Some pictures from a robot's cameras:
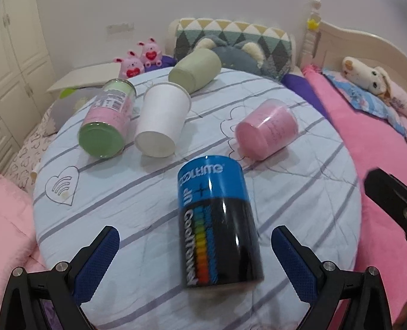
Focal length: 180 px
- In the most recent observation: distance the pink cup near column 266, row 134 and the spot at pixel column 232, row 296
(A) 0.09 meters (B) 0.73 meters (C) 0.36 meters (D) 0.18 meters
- (D) 0.18 meters
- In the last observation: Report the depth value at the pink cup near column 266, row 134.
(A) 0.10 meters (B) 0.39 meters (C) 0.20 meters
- (C) 0.20 meters
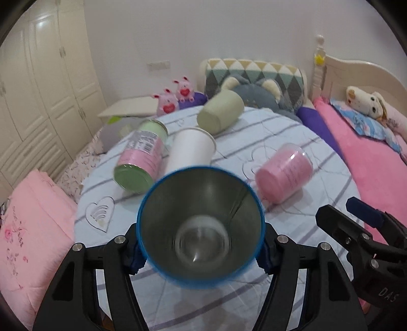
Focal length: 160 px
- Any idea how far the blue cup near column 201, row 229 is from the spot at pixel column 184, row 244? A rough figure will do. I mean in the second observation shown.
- 0.02 meters
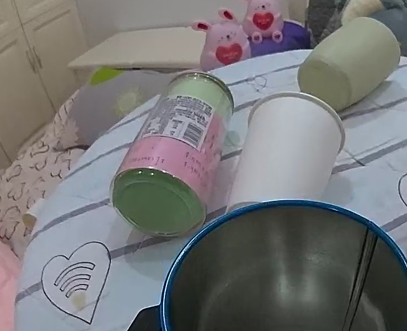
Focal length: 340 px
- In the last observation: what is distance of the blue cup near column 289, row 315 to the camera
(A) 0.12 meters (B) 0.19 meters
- (A) 0.12 meters
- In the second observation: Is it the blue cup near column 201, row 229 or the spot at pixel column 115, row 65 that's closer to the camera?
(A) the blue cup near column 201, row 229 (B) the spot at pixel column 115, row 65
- (A) the blue cup near column 201, row 229
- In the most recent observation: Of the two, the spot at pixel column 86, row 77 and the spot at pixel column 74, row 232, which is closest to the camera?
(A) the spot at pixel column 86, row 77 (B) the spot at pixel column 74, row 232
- (B) the spot at pixel column 74, row 232
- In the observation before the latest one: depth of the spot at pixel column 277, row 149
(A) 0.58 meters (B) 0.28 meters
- (B) 0.28 meters
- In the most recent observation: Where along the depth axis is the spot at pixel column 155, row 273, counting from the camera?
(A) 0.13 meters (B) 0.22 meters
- (B) 0.22 meters
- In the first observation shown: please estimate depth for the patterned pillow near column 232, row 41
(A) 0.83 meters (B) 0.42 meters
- (A) 0.83 meters
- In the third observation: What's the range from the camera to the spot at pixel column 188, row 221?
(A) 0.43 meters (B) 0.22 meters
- (B) 0.22 meters
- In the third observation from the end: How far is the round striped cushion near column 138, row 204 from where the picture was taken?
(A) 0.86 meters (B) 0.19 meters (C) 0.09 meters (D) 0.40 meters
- (B) 0.19 meters
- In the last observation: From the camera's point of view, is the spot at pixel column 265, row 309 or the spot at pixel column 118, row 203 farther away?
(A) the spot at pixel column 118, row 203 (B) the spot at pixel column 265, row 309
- (A) the spot at pixel column 118, row 203
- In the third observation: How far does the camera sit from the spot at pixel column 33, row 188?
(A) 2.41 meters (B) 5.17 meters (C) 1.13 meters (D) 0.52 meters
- (C) 1.13 meters
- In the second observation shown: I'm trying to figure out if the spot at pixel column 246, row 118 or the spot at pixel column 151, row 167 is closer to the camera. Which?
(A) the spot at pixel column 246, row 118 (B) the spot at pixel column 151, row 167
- (B) the spot at pixel column 151, row 167
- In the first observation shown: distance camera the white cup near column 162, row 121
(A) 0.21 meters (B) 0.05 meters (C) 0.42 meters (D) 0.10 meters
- (A) 0.21 meters
